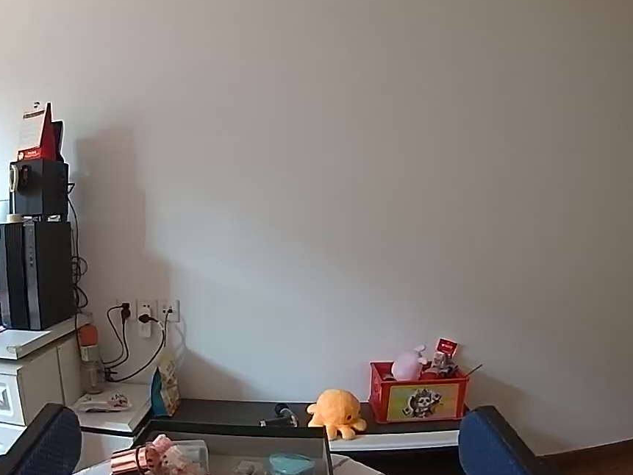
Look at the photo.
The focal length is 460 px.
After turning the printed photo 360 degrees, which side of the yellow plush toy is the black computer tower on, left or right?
Left

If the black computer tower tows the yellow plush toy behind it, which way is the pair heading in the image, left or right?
Left

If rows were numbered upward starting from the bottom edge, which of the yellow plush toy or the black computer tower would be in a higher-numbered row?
The black computer tower

